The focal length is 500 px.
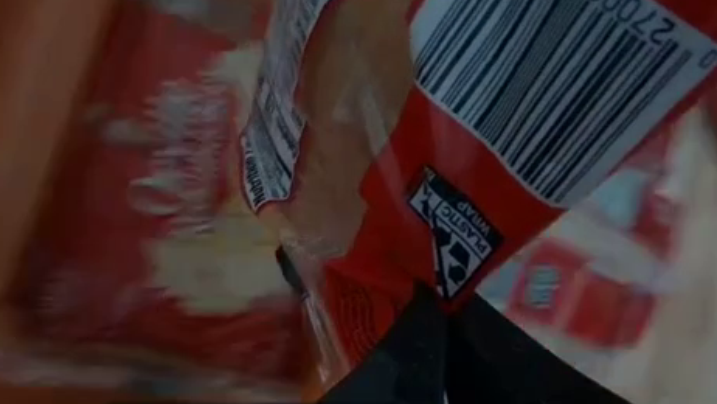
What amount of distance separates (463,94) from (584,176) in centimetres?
2.3

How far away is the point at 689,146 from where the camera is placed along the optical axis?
36.2 cm

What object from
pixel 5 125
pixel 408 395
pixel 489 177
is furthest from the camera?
pixel 5 125

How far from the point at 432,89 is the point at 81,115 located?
0.153 metres

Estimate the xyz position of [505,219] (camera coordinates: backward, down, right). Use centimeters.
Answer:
(-8.2, 0.3, 2.5)

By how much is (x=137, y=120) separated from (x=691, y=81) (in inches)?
7.20

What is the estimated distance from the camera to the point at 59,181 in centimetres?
18.5

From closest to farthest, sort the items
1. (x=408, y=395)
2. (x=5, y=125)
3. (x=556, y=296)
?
(x=408, y=395), (x=5, y=125), (x=556, y=296)

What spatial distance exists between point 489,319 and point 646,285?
0.994 feet

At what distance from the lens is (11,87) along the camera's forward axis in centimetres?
18.3

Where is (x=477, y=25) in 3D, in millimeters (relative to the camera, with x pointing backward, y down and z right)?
(-76, -27, 18)

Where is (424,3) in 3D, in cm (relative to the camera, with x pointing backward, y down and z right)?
(-8.1, -3.2, 1.1)

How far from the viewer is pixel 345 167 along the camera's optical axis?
106 millimetres

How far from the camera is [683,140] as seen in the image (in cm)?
35.9

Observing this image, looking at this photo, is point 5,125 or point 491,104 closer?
point 491,104

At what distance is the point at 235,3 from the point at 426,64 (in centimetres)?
15.3

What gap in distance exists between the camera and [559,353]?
28.7 centimetres

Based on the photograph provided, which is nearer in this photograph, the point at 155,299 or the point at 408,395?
the point at 408,395

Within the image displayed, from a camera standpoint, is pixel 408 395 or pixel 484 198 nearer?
pixel 408 395

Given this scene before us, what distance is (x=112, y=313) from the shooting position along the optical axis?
0.184 meters

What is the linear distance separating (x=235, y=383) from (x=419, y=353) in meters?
0.144

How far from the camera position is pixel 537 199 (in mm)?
78

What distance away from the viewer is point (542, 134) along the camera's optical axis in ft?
0.244
